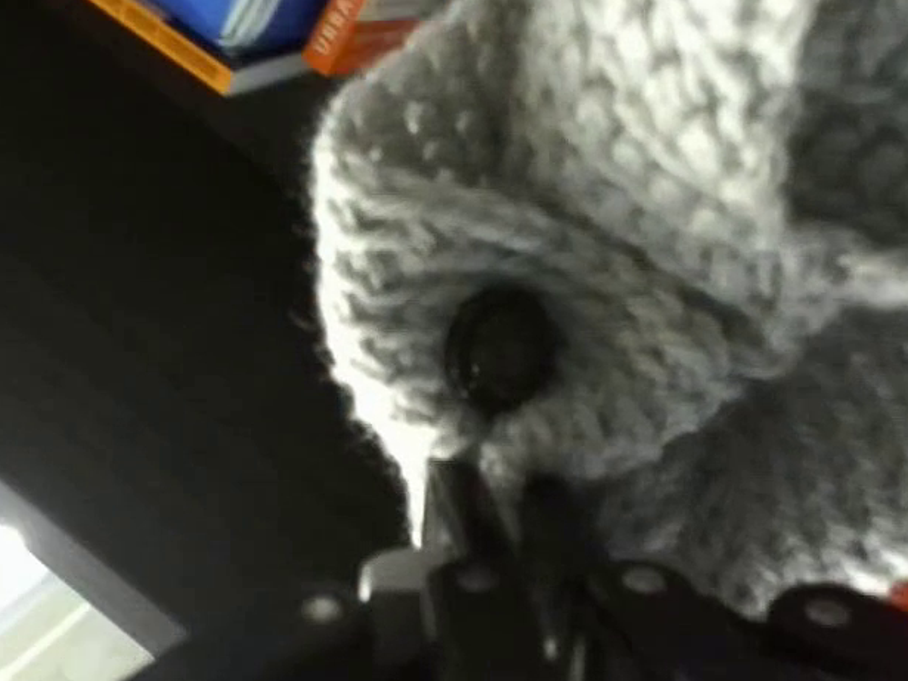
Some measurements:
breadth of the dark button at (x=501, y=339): 1.6 centimetres.
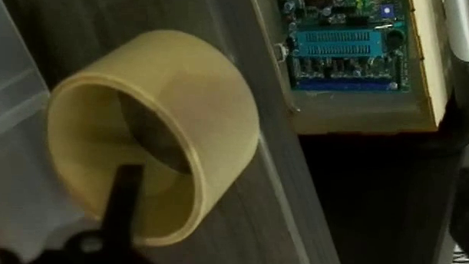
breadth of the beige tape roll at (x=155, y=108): 5.9 centimetres.
